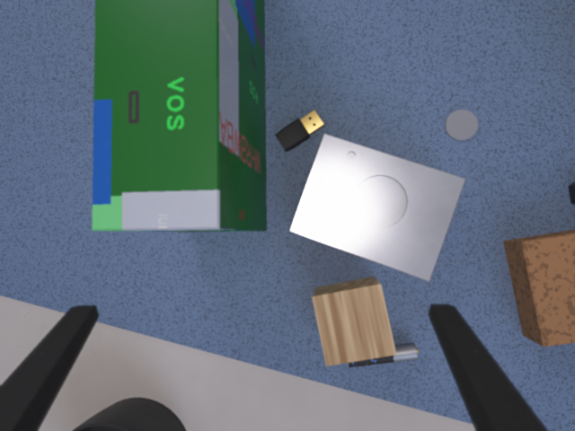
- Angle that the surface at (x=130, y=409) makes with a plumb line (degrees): 3
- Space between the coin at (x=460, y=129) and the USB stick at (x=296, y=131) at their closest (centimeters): 8.0
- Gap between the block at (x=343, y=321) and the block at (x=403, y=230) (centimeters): 1.0
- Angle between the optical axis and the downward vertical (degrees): 8
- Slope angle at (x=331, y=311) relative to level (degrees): 0
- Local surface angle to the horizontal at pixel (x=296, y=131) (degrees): 0
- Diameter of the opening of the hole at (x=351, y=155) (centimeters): 0.5
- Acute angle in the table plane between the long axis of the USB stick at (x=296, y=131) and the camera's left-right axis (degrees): 32
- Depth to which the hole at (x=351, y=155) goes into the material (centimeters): 0.3
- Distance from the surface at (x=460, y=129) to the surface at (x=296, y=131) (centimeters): 10.8
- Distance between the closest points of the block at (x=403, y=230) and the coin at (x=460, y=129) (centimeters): 3.1
